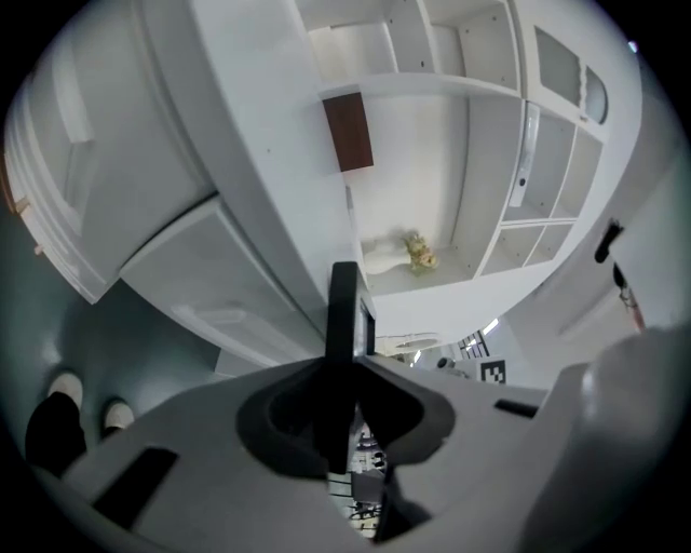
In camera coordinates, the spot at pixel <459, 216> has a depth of 0.653 meters.
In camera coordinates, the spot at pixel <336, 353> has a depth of 0.095 meters.
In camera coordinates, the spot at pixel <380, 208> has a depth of 0.656 meters.
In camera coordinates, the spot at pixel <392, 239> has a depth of 0.772 meters.
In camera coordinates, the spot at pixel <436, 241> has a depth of 0.778 meters.
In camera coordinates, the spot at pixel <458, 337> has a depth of 1.987 meters.
